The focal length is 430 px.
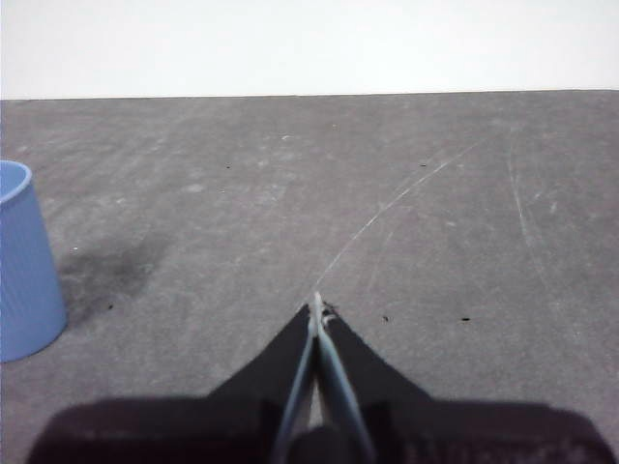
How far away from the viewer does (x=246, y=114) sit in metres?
0.660

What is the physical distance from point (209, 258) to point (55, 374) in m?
0.133

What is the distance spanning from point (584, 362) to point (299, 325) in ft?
0.743

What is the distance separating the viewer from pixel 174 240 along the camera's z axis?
1.257ft

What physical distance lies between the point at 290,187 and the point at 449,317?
22.8 centimetres

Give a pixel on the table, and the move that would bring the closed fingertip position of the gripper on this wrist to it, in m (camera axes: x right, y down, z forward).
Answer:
[406, 193], offset (0.090, -0.063, 0.303)

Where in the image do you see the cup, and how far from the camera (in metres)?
(24, 262), 0.253 metres

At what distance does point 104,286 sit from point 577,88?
741mm

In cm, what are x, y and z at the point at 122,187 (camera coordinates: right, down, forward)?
(-21.0, -4.7, 47.2)

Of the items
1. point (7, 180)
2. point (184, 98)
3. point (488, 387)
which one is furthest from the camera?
point (184, 98)

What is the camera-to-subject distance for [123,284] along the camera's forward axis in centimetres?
33.5

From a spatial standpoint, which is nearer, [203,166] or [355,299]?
[355,299]

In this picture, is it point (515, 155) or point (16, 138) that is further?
point (16, 138)

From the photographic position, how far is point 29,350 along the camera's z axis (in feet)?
0.907

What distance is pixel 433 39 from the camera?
2.200ft

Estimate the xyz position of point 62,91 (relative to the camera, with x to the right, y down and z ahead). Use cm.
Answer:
(-43.5, -23.8, 74.8)

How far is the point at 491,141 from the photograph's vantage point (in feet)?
1.764

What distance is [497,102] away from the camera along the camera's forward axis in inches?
26.12

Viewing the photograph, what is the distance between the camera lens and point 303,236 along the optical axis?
381 millimetres
